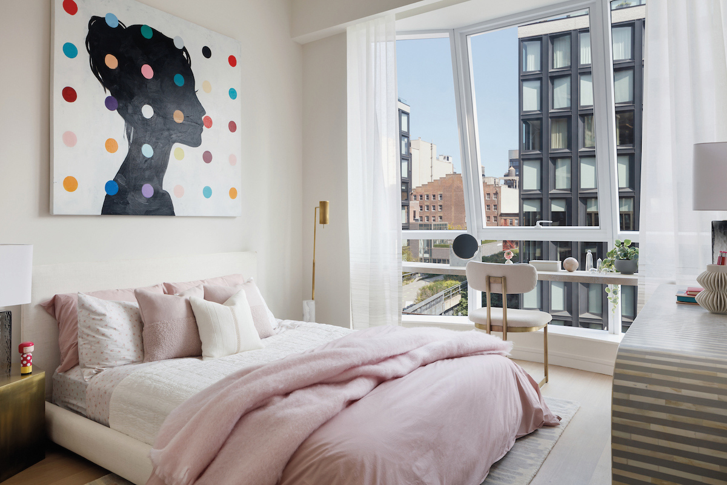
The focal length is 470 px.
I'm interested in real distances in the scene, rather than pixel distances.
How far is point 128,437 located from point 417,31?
396cm

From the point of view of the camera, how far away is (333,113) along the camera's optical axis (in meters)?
4.35

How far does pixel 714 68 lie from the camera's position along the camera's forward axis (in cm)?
285

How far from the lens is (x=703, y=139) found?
2.89m

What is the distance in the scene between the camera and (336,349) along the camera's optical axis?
6.68 ft

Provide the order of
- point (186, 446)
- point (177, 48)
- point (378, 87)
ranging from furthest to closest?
point (378, 87) → point (177, 48) → point (186, 446)

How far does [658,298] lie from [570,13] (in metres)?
2.74

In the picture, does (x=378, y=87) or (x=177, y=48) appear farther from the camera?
(x=378, y=87)

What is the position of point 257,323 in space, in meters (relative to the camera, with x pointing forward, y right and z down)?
(3.03, -0.68, 0.52)

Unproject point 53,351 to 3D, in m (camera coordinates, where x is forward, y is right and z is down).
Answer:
(2.62, -1.74, 0.61)

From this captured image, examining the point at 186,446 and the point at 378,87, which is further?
the point at 378,87

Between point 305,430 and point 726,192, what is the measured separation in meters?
1.85

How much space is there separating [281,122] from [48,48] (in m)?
1.93

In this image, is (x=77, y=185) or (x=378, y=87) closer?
(x=77, y=185)

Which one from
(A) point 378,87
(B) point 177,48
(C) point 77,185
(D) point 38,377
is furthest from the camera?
(A) point 378,87

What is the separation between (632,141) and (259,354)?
10.7 feet

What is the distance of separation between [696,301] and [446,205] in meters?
2.90

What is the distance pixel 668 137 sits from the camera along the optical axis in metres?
3.05

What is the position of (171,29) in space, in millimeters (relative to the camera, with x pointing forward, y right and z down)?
(3262, -1339, -1483)

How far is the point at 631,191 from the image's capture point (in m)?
3.75

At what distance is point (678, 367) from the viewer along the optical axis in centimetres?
105

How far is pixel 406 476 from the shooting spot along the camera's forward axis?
5.13 feet

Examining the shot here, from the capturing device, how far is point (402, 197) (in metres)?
4.71
